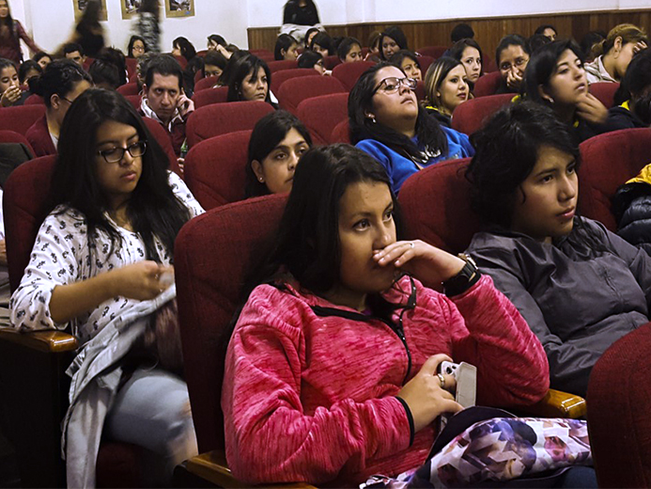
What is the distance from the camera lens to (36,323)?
1.87 metres

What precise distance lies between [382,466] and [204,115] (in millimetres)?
2542

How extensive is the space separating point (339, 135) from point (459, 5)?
26.0 ft

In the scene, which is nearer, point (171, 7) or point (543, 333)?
point (543, 333)

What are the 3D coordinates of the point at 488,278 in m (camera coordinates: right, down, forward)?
(0.27, 0.06, 1.51)

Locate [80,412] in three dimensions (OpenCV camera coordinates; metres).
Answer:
(-0.47, 0.32, 1.76)

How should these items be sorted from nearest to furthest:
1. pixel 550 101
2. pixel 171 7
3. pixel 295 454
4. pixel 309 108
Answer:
pixel 295 454
pixel 550 101
pixel 309 108
pixel 171 7

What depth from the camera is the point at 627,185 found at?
7.59 ft

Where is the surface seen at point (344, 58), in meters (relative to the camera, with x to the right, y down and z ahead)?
(0.17, -1.68, 8.20)

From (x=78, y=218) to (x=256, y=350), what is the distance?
838mm

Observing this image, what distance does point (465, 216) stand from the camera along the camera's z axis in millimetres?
2002

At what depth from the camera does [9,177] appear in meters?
2.08

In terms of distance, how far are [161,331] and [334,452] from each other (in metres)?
0.62

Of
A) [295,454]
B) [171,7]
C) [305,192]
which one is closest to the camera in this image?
[295,454]

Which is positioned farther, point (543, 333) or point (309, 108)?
point (309, 108)

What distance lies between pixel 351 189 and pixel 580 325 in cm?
64

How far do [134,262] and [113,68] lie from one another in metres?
3.50

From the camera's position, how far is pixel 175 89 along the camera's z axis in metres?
4.37

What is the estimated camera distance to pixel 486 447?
125cm

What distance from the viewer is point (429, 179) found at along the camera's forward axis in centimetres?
199

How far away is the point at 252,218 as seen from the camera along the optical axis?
1.61 metres

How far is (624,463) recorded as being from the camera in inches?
29.4
